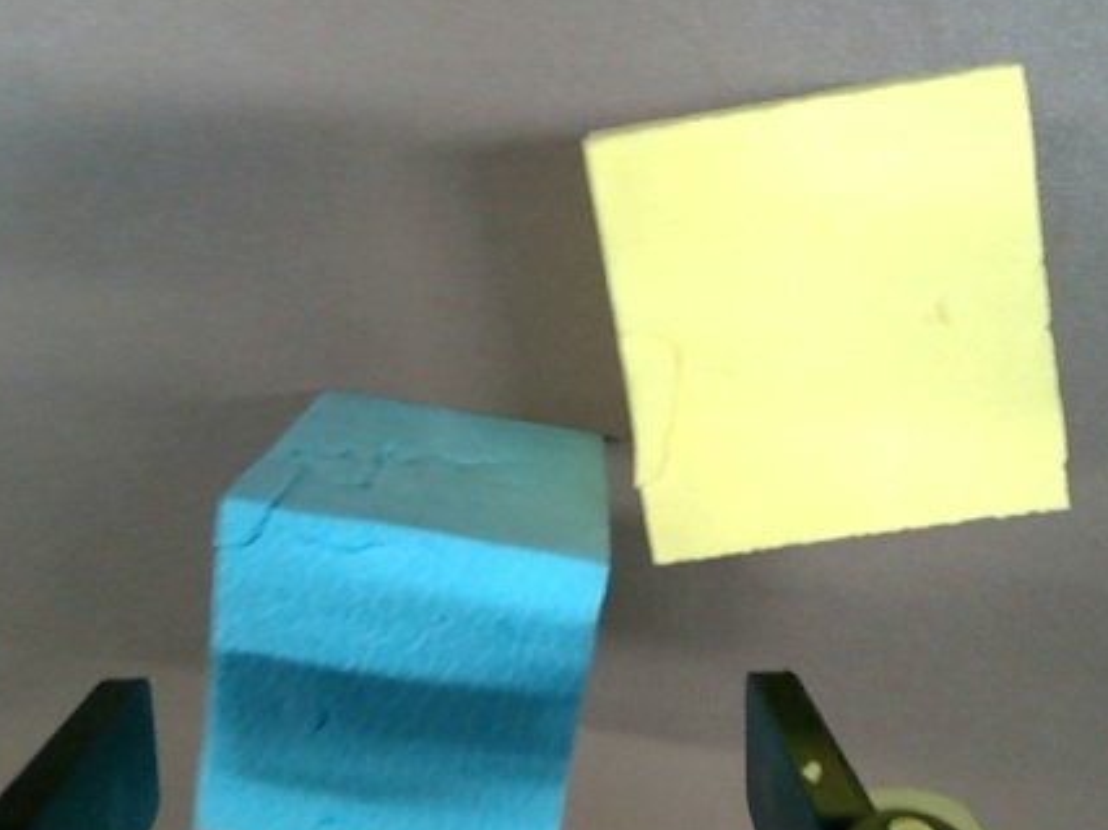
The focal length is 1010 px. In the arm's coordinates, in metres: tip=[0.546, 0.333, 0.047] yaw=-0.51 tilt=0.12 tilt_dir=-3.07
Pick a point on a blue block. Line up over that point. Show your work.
Blue block: pixel (409, 643)
Going straight down, the gripper lands at: (452, 688)
Gap right in the image ≈ -0.005 m
Gap up in the image ≈ 0.013 m
Image right, in the arm's axes = (cos(yaw), sin(yaw)) = (cos(-0.51), sin(-0.51)) = (0.873, -0.488)
Image up, in the arm's axes = (-sin(yaw), cos(yaw)) = (0.488, 0.873)
Move = gap right * image right + gap up * image up = -0.005 * (0.873, -0.488) + 0.013 * (0.488, 0.873) = (0.002, 0.014) m
Target = tip + move = (0.546, 0.333) + (0.002, 0.014) = (0.548, 0.347) m
Length of the move = sqrt(0.002^2 + 0.014^2) = 0.014 m
Lined up to begin with (within 0.02 m)? 0.014 < 0.02, so yes
